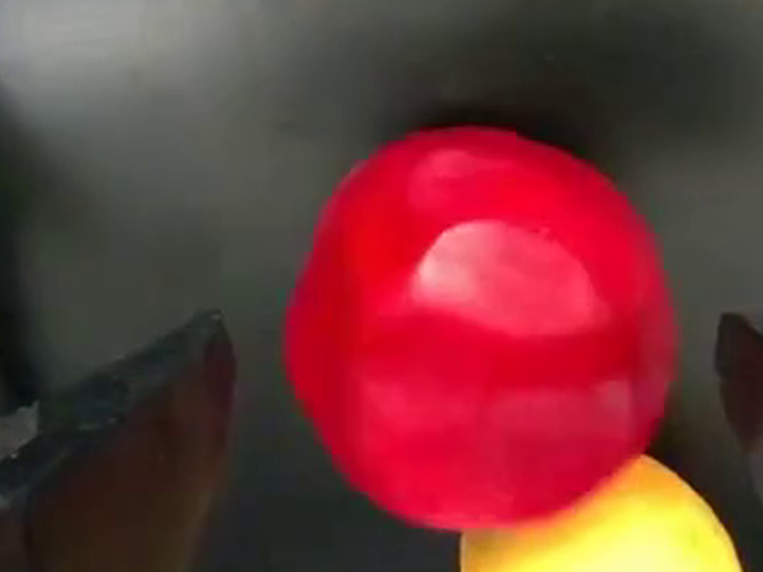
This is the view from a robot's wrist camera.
> If this camera image were flipped horizontally once, which side of the yellow fruit at x=628, y=559 would the round glossy red toy fruit at x=485, y=340 be on: right or left?
A: left
B: right
B
> To move the view from the yellow fruit at x=628, y=559 over to the round glossy red toy fruit at x=485, y=340, should the camera pan left or right?
A: left
B: right
A
